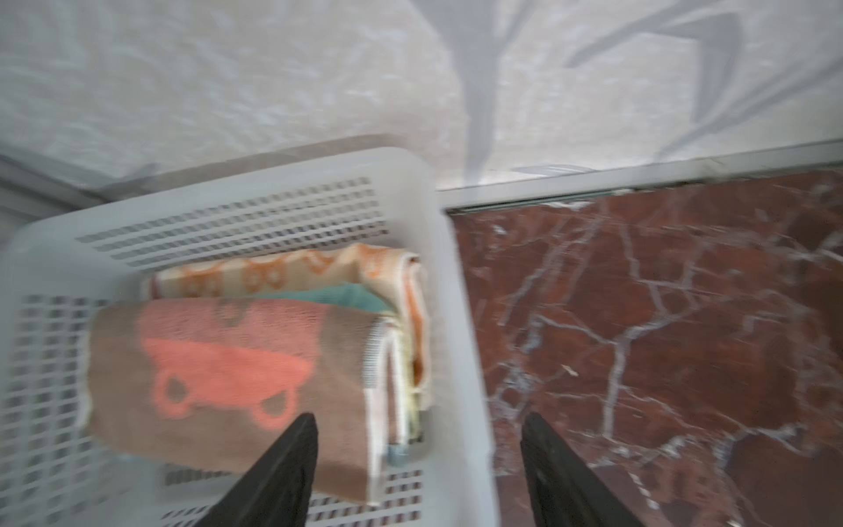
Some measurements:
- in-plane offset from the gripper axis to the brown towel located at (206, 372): 164 millimetres left and 87 millimetres down
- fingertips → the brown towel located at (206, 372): 216 millimetres
